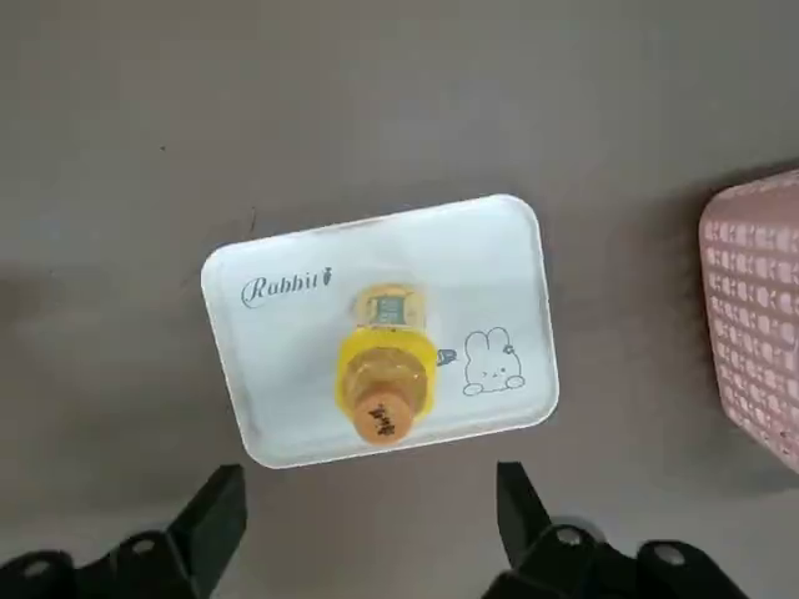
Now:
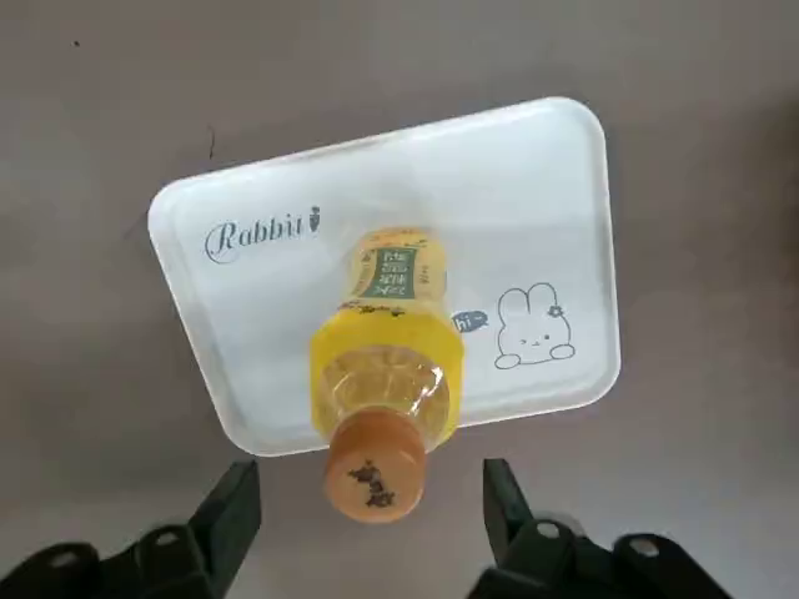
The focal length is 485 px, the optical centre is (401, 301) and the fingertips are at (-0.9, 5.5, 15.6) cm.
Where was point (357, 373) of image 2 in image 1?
[370, 364]
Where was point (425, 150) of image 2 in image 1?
[409, 229]
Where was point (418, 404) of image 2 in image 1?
[410, 381]
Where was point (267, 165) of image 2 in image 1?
[292, 236]
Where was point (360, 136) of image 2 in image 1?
[361, 218]
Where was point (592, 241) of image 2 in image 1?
[533, 297]
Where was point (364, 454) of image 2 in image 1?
[379, 398]
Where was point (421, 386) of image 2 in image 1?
[411, 372]
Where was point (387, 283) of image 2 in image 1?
[385, 317]
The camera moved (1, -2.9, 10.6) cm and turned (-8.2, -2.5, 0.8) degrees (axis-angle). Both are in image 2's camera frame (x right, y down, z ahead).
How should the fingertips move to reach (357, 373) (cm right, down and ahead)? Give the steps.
In image 1: (370, 364)
Lens distortion: small
Corrected for the turn = (370, 364) rotated by (8.2, 2.5, -0.8) degrees = (392, 294)
Disparity in y = 294 - 373 = -79 px
Pixels from centre = 294 - 301 = -7 px
Depth = (focal length × move down - pixels from centre × move ahead) / disparity = (485 × (-2.9) - (-7) × 10.6) / (-79) = (-1406.5 - (-74.2)) / (-79) = -1332.3 / (-79) = 16.9 cm
Right of the camera = (x - centre x) × depth / focal length = (357 - 401) × 16.9 / 485 = -1.5 cm
Down from the camera = (y - centre y) × depth / focal length = (373 - 301) × 16.9 / 485 = 2.5 cm
Offset = (right, down, depth) - fingertips = (-1.5, 2.5, 16.9) - (-0.9, 5.5, 15.6) = (-0.6, -3.0, 1.3) cm
Would the fingertips close on that exact spot? no
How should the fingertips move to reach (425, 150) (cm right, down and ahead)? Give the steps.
In image 1: (409, 229)
Lens distortion: small
Corrected for the turn = (409, 229) rotated by (8.2, 2.5, -0.8) degrees = (429, 156)
Disparity in y = 156 - 150 = 6 px, too small to triangulate
Depth by eye ≈ 31.3 cm
Right of the camera = (x - centre x) × depth / focal length = (425 - 401) × 31.3 / 485 = 1.5 cm
Down from the camera = (y - centre y) × depth / focal length = (150 - 301) × 31.3 / 485 = -9.7 cm
Offset = (right, down, depth) - fingertips = (1.5, -9.7, 31.3) - (-0.9, 5.5, 15.6) = (2.4, -15.2, 15.7) cm
Would the fingertips close on that exact spot? no
